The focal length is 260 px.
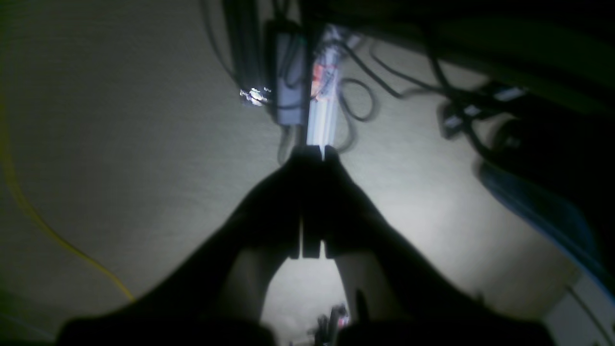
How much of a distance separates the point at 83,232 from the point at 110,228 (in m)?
0.05

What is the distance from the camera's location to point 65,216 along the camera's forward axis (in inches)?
20.88

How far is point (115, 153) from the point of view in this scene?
488 mm

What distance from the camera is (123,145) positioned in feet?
1.59

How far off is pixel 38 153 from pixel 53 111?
9.3cm

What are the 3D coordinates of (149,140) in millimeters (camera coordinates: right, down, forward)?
(-307, -66, 490)

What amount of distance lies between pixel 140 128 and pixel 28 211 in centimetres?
29.7

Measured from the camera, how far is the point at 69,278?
61.7 cm

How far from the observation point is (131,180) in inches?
20.60

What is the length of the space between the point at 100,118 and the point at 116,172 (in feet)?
0.36

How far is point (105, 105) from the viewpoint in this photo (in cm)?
44.4

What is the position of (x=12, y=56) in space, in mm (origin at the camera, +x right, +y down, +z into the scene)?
(-452, -179, 380)

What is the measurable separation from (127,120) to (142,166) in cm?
9.5

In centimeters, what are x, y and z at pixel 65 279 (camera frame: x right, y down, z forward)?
(-59.4, 24.9, 61.6)

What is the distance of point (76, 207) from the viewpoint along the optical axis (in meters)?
0.53

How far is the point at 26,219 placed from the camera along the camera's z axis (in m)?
0.52

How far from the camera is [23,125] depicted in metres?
0.43
